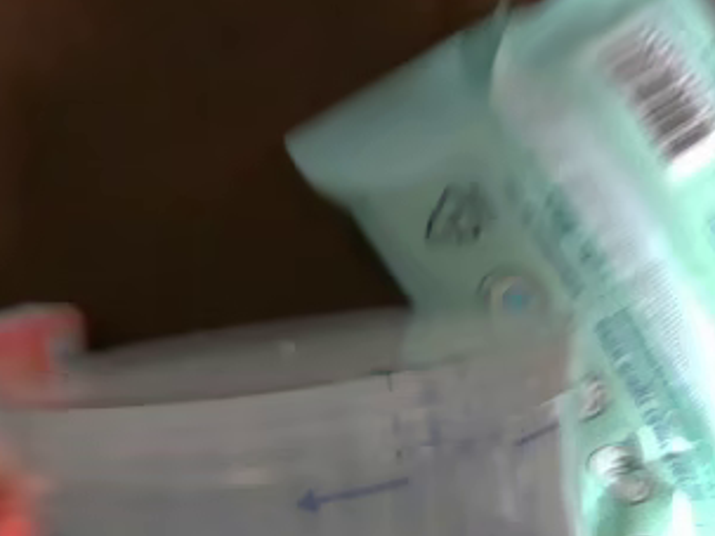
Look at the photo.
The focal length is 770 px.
[request] If you guide a person facing the camera toward the barcode by clock directions, with 12 straight ahead, is it closer to 9 o'clock or 3 o'clock?
[reply] 9 o'clock.
[request] Which side border of the image, right or left, has more space between it and the barcode?
[reply] Left.
